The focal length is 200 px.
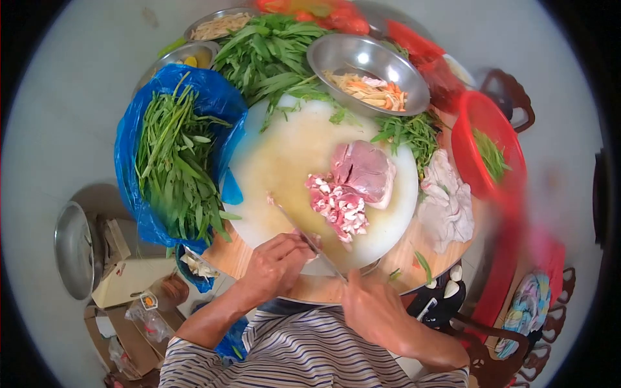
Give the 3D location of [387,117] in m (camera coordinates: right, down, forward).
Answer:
(0.181, -0.176, 0.379)

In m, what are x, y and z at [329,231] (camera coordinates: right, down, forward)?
(0.046, 0.061, 0.358)

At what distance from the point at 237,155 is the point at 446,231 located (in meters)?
0.477

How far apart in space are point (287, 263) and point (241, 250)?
14.0cm

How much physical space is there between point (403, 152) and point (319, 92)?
0.239 m

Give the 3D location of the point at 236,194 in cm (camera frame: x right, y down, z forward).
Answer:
(-12.8, -0.6, 36.1)

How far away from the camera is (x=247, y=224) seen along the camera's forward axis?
35.6 cm

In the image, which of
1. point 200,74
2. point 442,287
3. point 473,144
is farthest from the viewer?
point 442,287

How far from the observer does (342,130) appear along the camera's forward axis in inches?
16.25

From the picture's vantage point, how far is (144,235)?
0.934 ft

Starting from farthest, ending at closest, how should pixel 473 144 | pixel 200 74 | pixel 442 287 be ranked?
1. pixel 442 287
2. pixel 473 144
3. pixel 200 74

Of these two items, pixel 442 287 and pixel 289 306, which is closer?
pixel 289 306

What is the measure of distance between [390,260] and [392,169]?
0.639 ft

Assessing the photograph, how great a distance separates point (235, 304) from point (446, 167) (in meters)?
0.551

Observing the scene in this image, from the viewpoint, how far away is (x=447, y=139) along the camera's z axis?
46.4 cm

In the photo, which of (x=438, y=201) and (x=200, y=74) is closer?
(x=200, y=74)

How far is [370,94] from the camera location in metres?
0.394

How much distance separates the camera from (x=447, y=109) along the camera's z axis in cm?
48.6

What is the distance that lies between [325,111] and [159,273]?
171.2 centimetres

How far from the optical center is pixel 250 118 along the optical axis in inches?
16.07

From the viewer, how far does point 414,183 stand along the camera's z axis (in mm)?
392

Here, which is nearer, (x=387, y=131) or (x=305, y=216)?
(x=305, y=216)

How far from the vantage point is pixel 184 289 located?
0.940 meters
